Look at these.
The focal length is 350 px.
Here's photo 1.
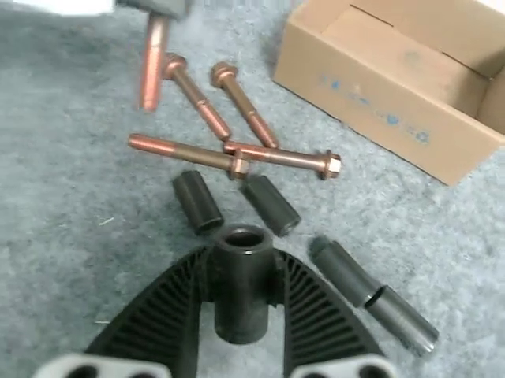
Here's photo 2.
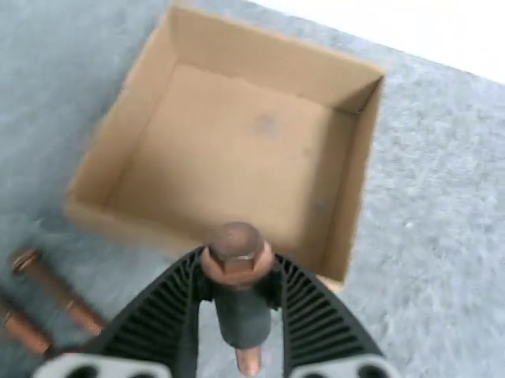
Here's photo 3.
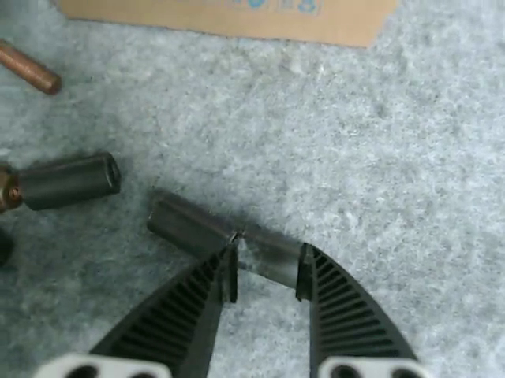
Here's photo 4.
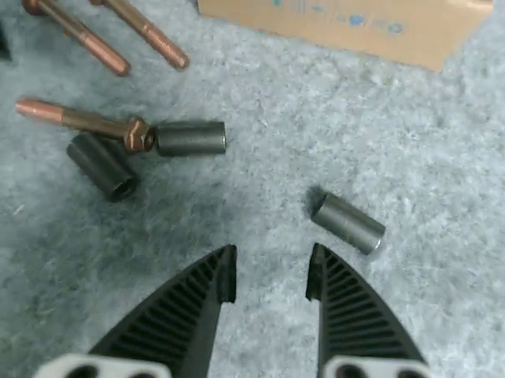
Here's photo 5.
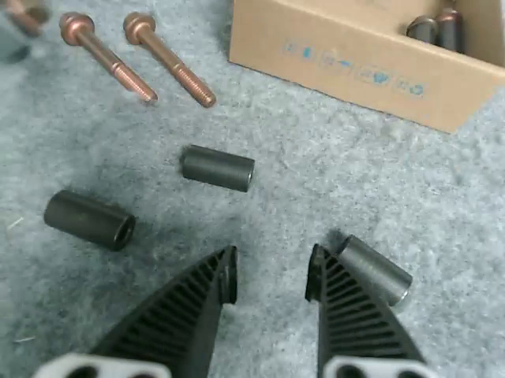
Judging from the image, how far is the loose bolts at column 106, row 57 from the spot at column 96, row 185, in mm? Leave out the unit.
79
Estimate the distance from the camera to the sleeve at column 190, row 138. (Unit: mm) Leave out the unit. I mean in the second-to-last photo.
183
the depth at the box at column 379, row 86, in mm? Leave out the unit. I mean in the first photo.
226
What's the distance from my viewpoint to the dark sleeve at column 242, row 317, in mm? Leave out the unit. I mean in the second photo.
111
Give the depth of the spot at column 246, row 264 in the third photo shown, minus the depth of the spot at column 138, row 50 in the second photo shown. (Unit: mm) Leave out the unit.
-149
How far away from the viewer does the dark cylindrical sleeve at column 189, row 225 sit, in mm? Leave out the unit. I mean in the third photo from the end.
142
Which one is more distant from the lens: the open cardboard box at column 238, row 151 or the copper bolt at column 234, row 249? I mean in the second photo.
open cardboard box
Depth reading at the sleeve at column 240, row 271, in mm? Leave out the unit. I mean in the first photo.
106
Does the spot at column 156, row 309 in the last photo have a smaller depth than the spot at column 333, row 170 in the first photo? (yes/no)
yes
